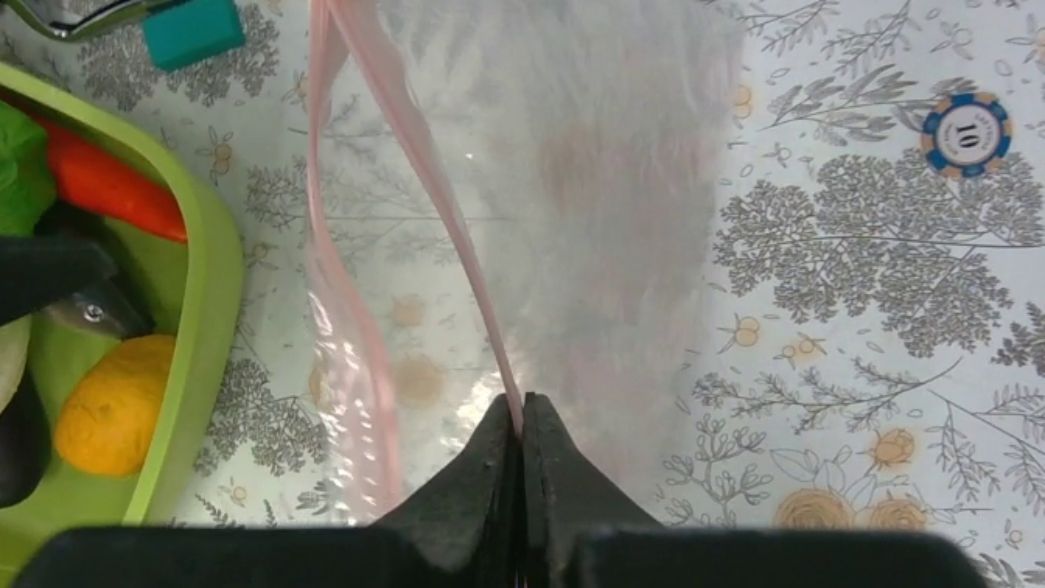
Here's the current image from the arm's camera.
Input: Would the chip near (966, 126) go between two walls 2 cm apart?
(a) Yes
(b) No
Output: b
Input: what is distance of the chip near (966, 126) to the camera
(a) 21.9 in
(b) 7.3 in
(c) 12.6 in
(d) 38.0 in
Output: c
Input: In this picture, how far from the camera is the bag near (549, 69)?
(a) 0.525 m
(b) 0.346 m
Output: b
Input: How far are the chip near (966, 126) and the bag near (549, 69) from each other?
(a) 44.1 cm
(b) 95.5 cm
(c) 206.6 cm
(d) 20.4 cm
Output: d
